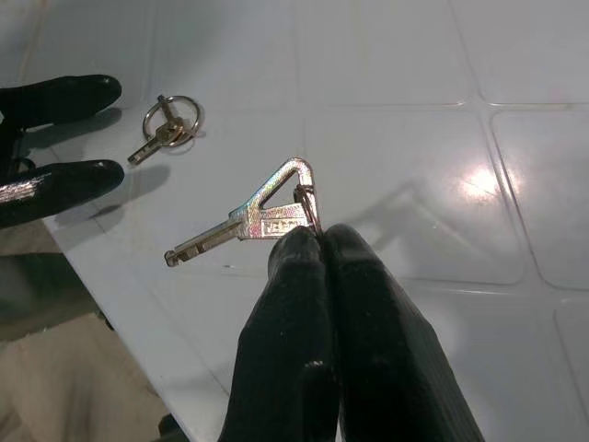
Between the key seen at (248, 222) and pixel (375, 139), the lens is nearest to the key seen at (248, 222).
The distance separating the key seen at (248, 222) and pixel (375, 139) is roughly 129 millimeters.
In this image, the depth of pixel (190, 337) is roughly 187 millimeters.
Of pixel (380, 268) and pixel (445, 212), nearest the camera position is pixel (380, 268).
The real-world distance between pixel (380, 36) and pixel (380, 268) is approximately 223 millimeters.
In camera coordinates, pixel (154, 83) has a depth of 265 millimeters.
